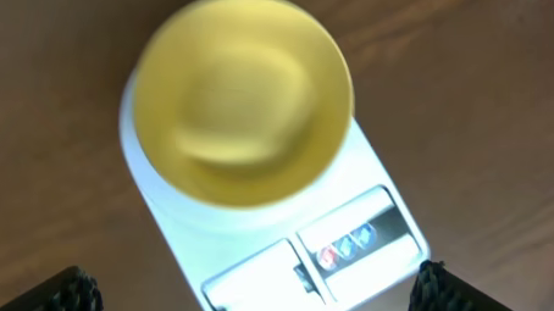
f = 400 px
From the viewpoint of this photo, point (79, 121) is 29.3 cm away.
From where the picture was taken, point (197, 201) is about 23.6 cm away.
The scene depth at point (166, 7) is 30.2 cm.
From the viewpoint of this photo, point (170, 164) is 23.7 cm away.
Looking at point (184, 77) and point (89, 22), the camera sits closer to point (184, 77).
Relative to the camera, point (82, 175) sits at a depth of 28.9 cm.
